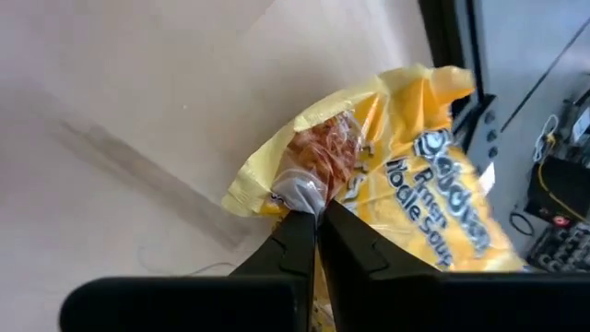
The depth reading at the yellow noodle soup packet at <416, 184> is 13.1 centimetres.
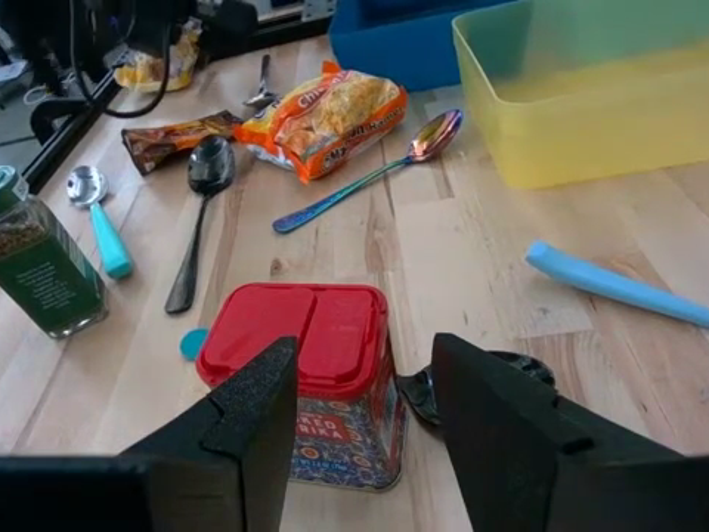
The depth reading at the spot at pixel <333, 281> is 30.1 centimetres.
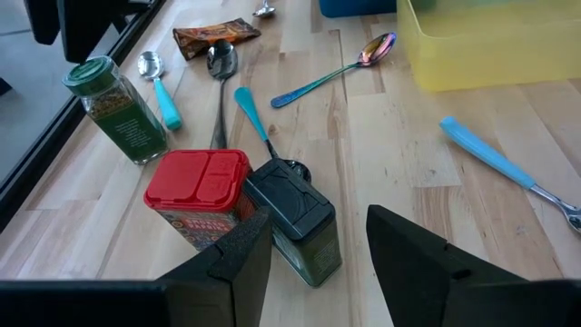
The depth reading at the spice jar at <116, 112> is 27.4 centimetres.
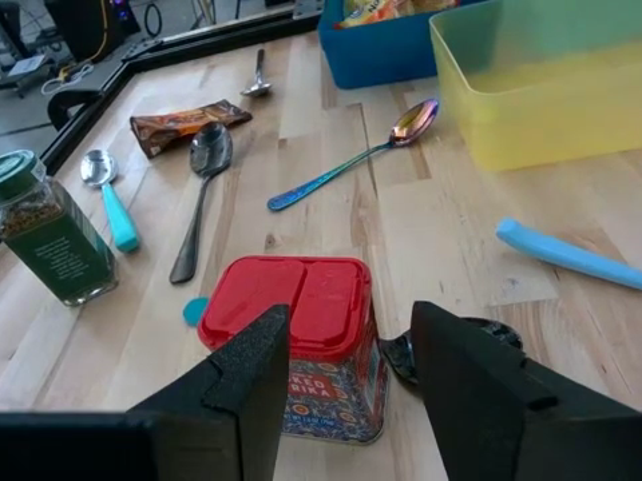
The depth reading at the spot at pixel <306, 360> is 15.4 centimetres.
